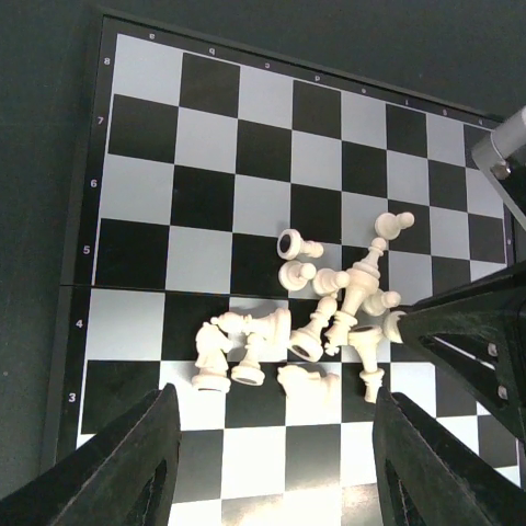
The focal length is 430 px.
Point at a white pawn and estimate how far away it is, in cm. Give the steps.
Position in the image: (294, 273)
Edge pixels: (282, 286), (306, 263)
Span in the image = sqrt((306 - 282)**2 + (286 - 263)**2) = 33 px
Physical span ~ 1.7 cm
Distance from the camera = focal length * physical span / span in the image = 430 * 1.7 / 33 = 22.2 cm
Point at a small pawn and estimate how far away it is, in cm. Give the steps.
Position in the image: (375, 306)
Edge pixels: (365, 311), (396, 293)
Span in the image = sqrt((396 - 365)**2 + (311 - 293)**2) = 36 px
Physical span ~ 2.0 cm
Distance from the camera = focal length * physical span / span in the image = 430 * 2.0 / 36 = 23.9 cm
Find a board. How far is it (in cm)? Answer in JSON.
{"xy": [221, 145], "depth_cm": 22.5}
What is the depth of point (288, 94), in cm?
24.4
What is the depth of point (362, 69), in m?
0.286
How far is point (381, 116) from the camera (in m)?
0.266
